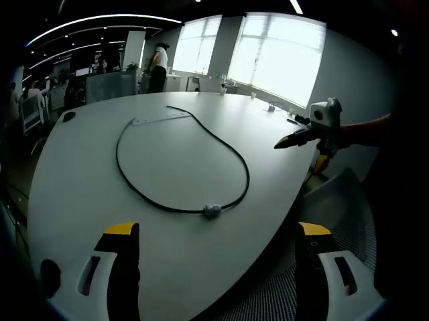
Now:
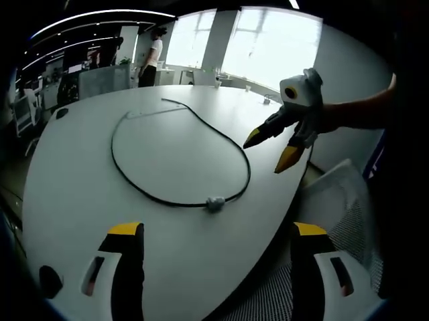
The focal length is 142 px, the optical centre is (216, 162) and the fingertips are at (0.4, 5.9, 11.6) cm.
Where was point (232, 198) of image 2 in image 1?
[229, 205]
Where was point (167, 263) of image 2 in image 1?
[163, 265]
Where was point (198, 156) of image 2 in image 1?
[199, 164]
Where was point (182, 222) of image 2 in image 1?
[180, 227]
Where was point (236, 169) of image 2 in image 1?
[236, 177]
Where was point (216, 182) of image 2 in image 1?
[215, 189]
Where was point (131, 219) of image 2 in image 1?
[129, 220]
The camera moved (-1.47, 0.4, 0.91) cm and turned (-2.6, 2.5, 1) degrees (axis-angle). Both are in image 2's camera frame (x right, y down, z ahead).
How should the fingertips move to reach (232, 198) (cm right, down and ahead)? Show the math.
In image 1: (229, 205)
Lens distortion: small
With the camera's turn undone = (229, 205) rotated by (2.6, -2.5, -1) degrees = (223, 198)
Shift in x = 223 - 232 = -9 px, too small to triangulate
Depth by eye ≈ 27.3 cm
Right of the camera ≈ 3.2 cm
Down from the camera ≈ 7.2 cm
Offset = (right, down, depth) - fingertips = (3.2, 7.2, 27.3) - (0.4, 5.9, 11.6) = (2.8, 1.3, 15.7) cm
If I closed now, would that point be between the fingertips? no
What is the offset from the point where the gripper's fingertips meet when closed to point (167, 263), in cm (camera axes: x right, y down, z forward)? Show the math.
In image 1: (163, 265)
Lens distortion: too large to triangulate
Depth by eye ≈ 15.2 cm
Right of the camera ≈ -6.8 cm
Down from the camera ≈ 14.2 cm
Offset = (right, down, depth) - fingertips = (-6.8, 14.2, 15.2) - (0.4, 5.9, 11.6) = (-7.2, 8.3, 3.6) cm
If I closed now, would that point be between the fingertips? no
